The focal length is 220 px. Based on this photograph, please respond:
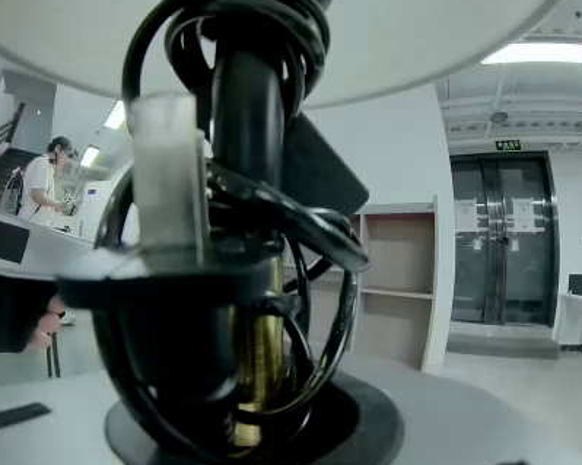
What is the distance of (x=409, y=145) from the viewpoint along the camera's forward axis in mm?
864

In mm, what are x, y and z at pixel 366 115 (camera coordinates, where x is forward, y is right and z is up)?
(974, 371, 548)

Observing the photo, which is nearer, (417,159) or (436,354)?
(436,354)

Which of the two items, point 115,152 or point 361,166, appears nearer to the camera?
point 361,166

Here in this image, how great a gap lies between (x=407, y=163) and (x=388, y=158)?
8.4 cm

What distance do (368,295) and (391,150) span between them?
2.004 ft

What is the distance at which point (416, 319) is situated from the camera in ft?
2.50

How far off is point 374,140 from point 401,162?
0.16m

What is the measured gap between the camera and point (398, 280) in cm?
82.1

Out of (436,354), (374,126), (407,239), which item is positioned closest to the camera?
(436,354)

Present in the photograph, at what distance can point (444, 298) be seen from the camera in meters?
0.68

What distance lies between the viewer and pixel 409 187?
850 millimetres

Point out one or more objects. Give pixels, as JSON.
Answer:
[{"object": "black cord", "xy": [117, 370]}]

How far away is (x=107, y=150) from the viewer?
292.0 cm

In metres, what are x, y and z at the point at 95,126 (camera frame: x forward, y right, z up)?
(2.373, -2.910, 1.675)

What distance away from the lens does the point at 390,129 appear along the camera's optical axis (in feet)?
3.00

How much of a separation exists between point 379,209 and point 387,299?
35.3cm

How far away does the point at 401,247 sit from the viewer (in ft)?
2.73
